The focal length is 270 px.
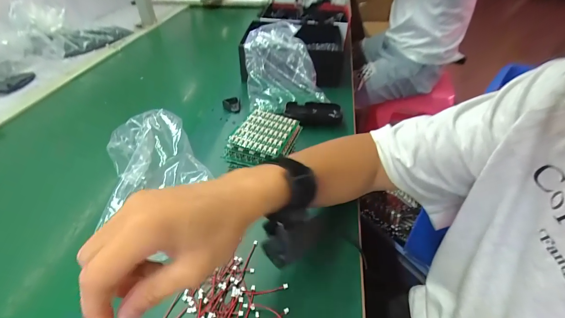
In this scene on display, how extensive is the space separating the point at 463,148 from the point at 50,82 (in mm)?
925

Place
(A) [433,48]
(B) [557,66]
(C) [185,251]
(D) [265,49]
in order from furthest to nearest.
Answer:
(A) [433,48], (D) [265,49], (B) [557,66], (C) [185,251]

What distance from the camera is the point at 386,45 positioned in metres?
1.177

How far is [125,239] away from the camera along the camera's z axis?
15.7 centimetres

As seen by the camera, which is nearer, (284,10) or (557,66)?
(557,66)

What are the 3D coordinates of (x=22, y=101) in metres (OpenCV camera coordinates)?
(-0.655, -0.146, 0.686)

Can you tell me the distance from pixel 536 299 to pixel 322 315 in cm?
18.5

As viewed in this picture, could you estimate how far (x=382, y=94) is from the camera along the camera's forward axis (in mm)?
1129

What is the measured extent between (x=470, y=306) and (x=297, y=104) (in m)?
0.411

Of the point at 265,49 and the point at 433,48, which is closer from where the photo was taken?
the point at 265,49

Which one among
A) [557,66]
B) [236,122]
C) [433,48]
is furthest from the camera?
[433,48]

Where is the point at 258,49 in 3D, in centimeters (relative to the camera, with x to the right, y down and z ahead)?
(-5.2, -24.3, 60.2)

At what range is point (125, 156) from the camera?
0.386 metres

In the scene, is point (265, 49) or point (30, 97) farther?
point (30, 97)

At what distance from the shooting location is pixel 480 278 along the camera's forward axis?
0.283m

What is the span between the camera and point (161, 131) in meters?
0.396

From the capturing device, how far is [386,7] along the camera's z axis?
196.8cm

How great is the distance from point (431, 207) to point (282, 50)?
0.430 metres

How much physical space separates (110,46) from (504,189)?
1.085 meters

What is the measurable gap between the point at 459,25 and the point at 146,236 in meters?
1.263

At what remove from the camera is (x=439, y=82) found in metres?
1.117

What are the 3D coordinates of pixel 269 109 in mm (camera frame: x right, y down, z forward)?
(-26, -103, 568)

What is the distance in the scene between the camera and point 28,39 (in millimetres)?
736
